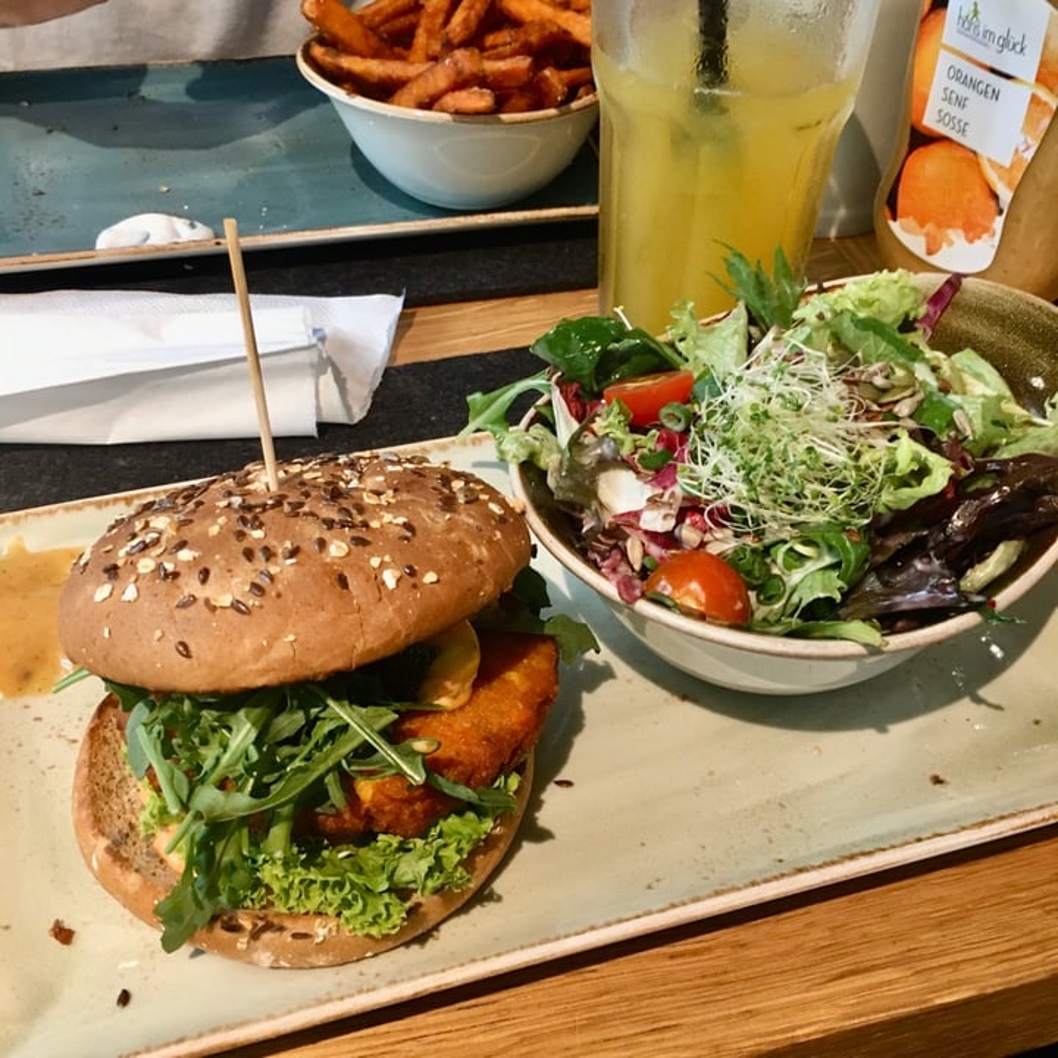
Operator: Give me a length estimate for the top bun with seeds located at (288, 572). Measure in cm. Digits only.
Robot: 11.0
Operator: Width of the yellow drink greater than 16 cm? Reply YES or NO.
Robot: NO.
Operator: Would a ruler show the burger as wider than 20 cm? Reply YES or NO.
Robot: NO.
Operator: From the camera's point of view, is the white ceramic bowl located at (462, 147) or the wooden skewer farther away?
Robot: white ceramic bowl
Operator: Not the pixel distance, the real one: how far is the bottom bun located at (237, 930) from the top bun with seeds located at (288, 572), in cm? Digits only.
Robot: 8.3
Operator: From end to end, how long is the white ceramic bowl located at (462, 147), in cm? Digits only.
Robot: 10.1
